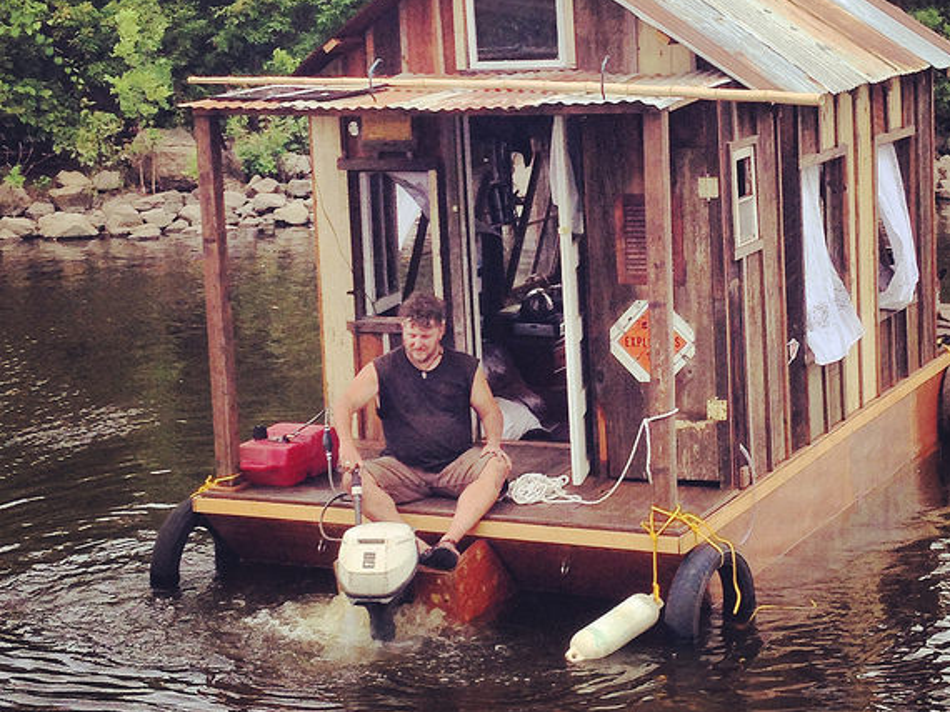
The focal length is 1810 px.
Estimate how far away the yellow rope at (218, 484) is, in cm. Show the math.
Edges: (192, 492), (240, 478)
Actual size ≈ 31.5 cm
Size in the image = √((240 - 192)² + (492 - 478)²) = 50 px
Depth = focal length · actual size / size in the image = 1810 · 31.5 / 50 = 1140.3 cm
